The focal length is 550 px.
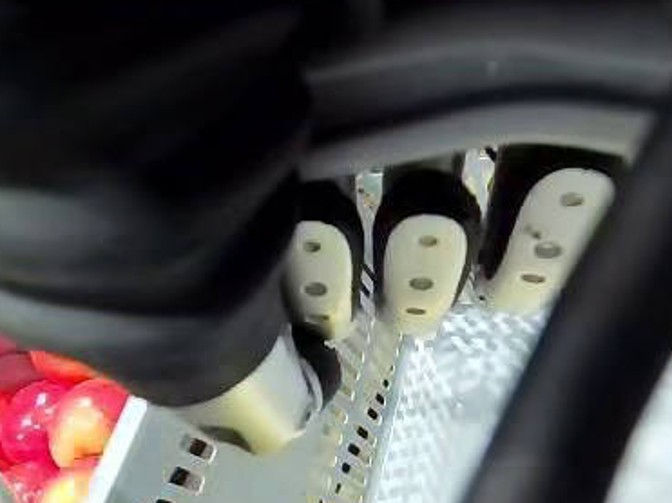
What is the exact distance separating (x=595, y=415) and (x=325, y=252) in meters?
0.055

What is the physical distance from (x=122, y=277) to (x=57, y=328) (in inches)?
0.53

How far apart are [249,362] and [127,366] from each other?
1.7cm

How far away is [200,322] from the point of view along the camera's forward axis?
0.069m

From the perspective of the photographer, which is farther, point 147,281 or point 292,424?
point 292,424

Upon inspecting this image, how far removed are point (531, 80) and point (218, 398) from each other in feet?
0.196

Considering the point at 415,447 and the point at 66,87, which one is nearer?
the point at 66,87

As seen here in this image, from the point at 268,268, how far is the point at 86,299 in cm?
2.3

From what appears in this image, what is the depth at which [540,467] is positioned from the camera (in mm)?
42

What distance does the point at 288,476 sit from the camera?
0.852 ft

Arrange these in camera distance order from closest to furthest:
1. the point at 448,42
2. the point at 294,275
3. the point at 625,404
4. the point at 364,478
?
the point at 625,404, the point at 448,42, the point at 294,275, the point at 364,478

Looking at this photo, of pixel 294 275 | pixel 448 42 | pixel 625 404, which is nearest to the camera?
pixel 625 404

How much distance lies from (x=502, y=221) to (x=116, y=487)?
15.1 cm

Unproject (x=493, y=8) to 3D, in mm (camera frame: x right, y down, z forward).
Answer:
(17, -25, 64)

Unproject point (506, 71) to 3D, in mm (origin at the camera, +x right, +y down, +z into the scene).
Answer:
(19, -20, 66)

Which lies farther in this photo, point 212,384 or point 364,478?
point 364,478

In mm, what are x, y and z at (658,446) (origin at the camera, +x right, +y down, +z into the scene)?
(175, 105, 288)

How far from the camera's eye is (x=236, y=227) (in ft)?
0.213

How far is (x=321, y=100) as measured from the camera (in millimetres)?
68

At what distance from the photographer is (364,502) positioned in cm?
32.1

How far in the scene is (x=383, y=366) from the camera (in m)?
0.355

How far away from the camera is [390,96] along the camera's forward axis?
0.224ft

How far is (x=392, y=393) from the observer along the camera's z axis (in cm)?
36.1
